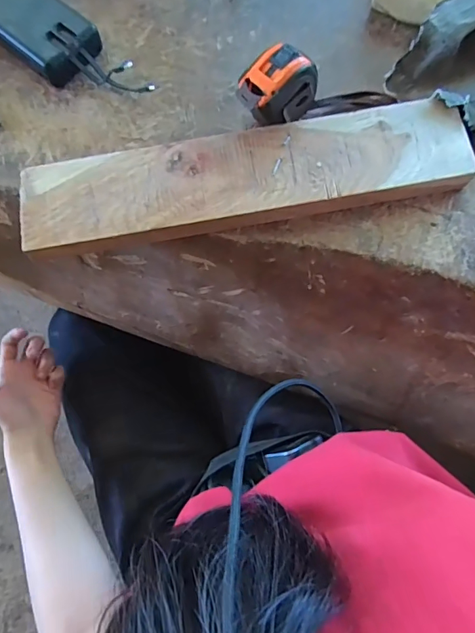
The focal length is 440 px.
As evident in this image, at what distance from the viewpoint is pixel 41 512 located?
417 mm

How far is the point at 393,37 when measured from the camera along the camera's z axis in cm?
45.1

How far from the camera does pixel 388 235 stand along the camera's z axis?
0.40m

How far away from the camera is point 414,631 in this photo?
194mm

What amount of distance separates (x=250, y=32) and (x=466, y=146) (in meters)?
0.24

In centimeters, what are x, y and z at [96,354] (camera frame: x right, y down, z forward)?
(-17.3, 4.6, 53.2)

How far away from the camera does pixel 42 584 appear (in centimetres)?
38.0

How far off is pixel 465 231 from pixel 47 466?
47.3 centimetres

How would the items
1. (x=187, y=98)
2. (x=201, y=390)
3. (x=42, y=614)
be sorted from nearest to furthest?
1. (x=42, y=614)
2. (x=187, y=98)
3. (x=201, y=390)

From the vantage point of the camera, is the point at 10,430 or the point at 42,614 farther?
the point at 10,430

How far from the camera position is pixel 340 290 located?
1.363 feet

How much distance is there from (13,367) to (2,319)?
0.70 meters

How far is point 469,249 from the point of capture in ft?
1.30

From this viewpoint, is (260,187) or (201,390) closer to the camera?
(260,187)

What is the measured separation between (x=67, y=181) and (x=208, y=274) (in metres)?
0.15

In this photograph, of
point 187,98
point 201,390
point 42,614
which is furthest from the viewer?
point 201,390

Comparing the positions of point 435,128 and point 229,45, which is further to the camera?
point 229,45

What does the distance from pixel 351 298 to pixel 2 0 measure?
44.2cm

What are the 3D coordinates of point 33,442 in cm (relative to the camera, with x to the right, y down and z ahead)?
(-21.7, 13.5, 45.9)

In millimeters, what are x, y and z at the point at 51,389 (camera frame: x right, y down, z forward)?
(-217, 86, 507)

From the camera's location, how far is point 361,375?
0.48 m

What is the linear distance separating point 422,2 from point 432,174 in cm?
18.2

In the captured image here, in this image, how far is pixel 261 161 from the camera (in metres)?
0.39
